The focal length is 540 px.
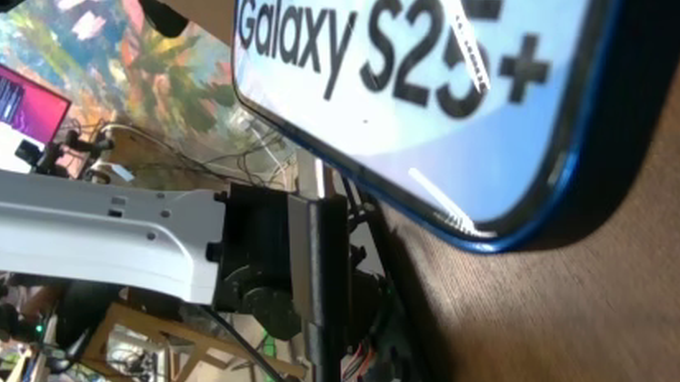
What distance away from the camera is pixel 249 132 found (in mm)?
2737

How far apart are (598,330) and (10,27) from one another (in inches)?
105.01

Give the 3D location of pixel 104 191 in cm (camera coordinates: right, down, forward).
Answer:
(-15.0, 0.1, 33.9)

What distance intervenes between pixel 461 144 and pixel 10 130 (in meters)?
2.893

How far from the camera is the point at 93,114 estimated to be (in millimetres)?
2617

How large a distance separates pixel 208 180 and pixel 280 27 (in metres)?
2.784

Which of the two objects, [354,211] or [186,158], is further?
[186,158]

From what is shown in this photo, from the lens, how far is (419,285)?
17.25 inches

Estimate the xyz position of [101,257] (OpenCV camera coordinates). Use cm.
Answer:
(-14.9, 4.2, 33.0)

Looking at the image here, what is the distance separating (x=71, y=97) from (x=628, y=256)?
2704 mm

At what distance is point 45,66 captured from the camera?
244.6 cm

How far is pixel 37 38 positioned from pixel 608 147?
9.097 ft

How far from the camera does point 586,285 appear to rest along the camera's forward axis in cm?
32.4

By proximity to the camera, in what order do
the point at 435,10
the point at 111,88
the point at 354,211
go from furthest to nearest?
the point at 111,88
the point at 354,211
the point at 435,10

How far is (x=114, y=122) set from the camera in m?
2.653

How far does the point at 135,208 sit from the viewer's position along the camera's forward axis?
0.336m

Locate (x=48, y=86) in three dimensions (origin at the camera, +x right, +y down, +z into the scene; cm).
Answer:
(-135.2, -48.3, 249.8)

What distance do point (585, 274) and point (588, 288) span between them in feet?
0.033

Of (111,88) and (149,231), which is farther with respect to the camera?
(111,88)

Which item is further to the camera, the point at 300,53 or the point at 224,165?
the point at 224,165

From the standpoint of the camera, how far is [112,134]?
260.0 centimetres

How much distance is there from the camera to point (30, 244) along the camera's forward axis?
1.045 ft

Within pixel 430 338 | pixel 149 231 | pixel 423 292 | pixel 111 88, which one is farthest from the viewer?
pixel 111 88
